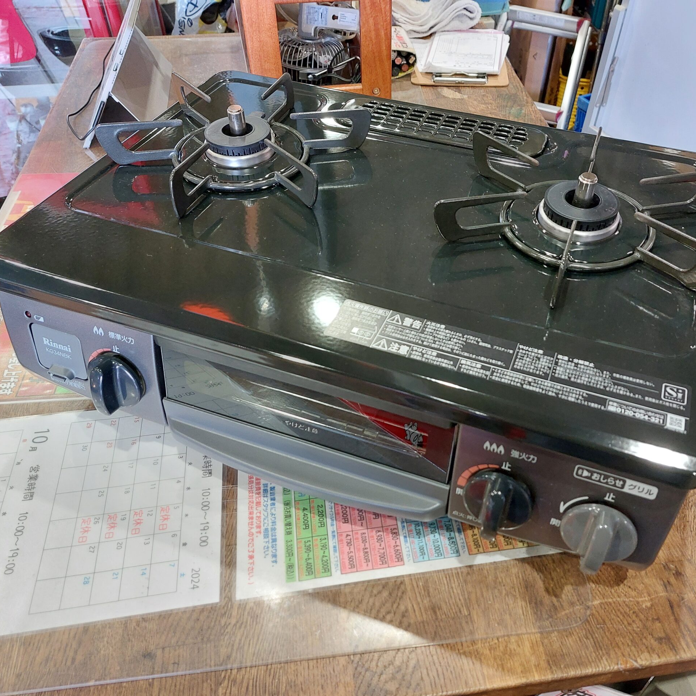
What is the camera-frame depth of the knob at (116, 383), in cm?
52.8
